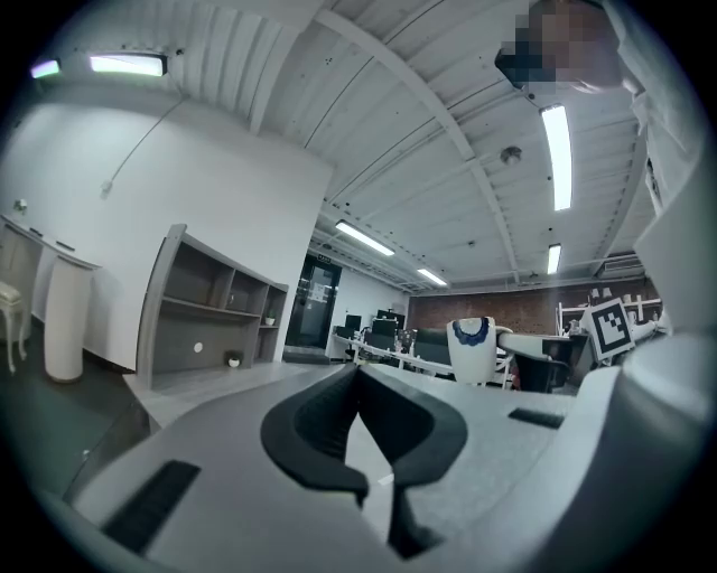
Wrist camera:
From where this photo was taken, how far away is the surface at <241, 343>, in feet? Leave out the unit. 3.0
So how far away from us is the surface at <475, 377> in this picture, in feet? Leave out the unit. 0.7
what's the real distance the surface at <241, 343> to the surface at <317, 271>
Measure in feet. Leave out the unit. 12.2
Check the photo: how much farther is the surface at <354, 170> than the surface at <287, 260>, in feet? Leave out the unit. 1.5
